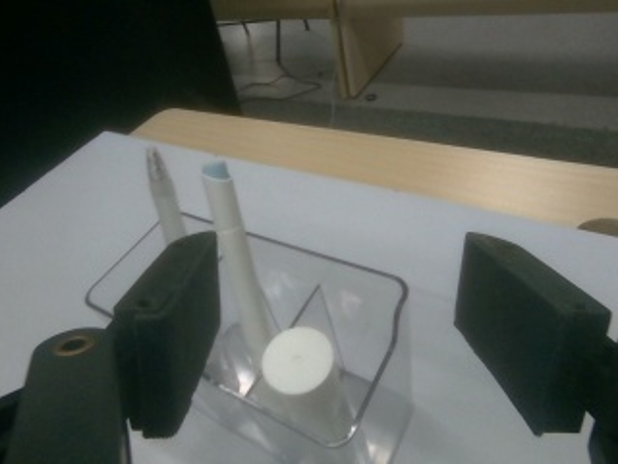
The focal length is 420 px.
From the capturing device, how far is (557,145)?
1.376m

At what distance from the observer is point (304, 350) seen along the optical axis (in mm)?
155

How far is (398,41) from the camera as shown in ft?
6.784

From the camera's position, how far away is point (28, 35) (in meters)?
0.909

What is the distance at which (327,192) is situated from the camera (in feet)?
1.182

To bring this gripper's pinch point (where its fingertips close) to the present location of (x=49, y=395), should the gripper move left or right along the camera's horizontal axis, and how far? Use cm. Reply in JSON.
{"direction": "left", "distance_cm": 4.0}

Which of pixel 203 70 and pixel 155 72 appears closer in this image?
pixel 155 72

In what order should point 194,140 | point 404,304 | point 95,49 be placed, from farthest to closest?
1. point 95,49
2. point 194,140
3. point 404,304

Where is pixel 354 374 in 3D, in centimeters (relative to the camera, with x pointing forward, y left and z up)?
(23.8, -2.6, -8.0)

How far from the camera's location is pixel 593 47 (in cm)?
175.2

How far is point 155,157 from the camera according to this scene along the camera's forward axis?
0.196 metres

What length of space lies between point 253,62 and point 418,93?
101.0 cm

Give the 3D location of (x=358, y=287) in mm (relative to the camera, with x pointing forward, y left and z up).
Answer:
(170, -20, -22)

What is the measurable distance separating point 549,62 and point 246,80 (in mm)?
1395

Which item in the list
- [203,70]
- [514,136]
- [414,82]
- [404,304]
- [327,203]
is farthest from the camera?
[414,82]

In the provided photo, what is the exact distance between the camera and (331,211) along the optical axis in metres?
0.341

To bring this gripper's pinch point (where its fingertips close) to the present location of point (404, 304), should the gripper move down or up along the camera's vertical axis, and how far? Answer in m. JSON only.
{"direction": "down", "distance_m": 0.019}

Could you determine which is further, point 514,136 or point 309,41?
point 309,41

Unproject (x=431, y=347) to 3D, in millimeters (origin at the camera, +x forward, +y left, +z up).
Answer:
(243, -71, -66)

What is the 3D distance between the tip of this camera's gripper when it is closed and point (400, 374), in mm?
86

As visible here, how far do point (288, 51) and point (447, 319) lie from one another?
234.2cm

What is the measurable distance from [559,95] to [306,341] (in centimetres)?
176.9

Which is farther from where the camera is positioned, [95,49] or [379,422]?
[95,49]

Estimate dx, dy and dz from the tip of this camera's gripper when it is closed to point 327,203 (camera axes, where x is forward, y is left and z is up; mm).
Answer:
(237, -9, 30)

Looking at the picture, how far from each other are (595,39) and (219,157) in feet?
6.669

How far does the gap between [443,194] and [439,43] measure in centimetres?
198.1

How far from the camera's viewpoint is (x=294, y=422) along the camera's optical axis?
151mm
